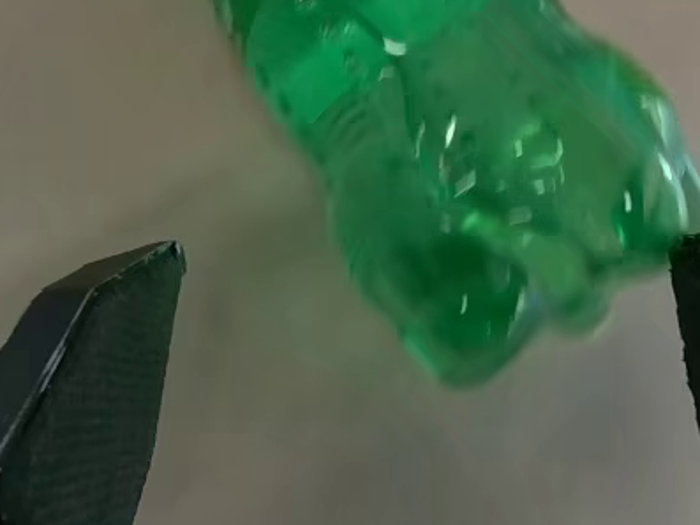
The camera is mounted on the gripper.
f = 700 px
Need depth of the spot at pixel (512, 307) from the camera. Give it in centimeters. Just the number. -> 10.1
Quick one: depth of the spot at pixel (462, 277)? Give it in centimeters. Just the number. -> 10.2
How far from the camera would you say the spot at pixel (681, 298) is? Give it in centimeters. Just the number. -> 9.9
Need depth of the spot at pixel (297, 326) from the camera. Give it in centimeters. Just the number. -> 12.2
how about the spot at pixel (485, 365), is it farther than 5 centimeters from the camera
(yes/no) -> yes
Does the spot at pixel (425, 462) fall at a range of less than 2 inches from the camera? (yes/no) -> no
